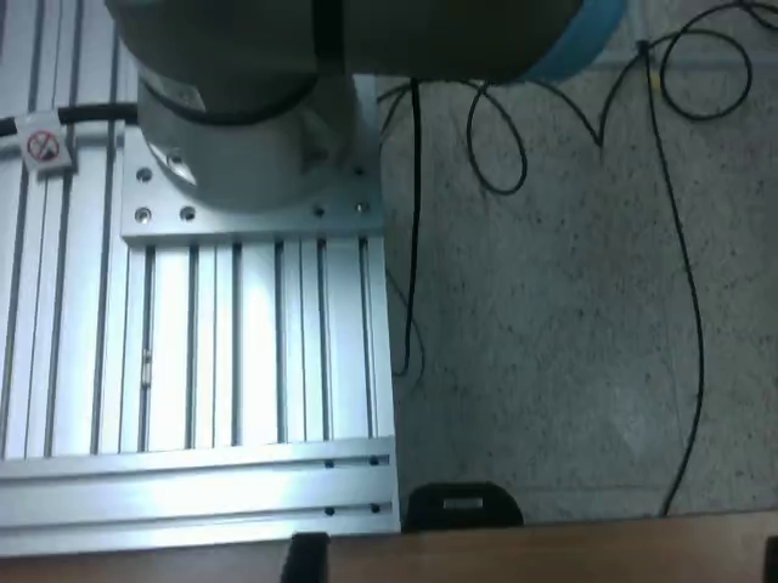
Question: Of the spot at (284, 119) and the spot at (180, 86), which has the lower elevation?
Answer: the spot at (284, 119)

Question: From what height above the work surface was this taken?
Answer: 50.1 cm

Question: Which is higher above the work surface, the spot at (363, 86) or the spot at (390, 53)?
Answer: the spot at (390, 53)

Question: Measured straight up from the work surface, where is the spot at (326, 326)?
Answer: 0.0 cm

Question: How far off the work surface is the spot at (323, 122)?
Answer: 7.4 cm

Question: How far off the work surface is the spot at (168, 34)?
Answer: 20.8 cm

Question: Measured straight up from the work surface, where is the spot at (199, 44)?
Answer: 20.8 cm

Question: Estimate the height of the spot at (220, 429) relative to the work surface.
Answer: 0.0 cm

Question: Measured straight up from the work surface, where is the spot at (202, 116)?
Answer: 12.2 cm

